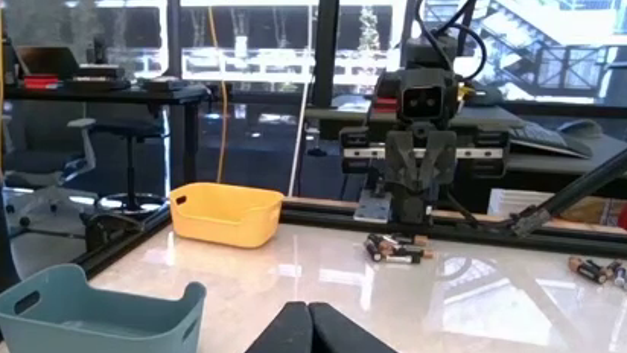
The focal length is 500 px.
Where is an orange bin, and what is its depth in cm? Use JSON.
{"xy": [229, 206], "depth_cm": 73.9}
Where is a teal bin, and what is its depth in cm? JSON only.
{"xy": [99, 340], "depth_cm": 33.8}
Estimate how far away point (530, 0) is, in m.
2.44
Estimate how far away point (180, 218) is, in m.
0.68
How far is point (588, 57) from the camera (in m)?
2.39
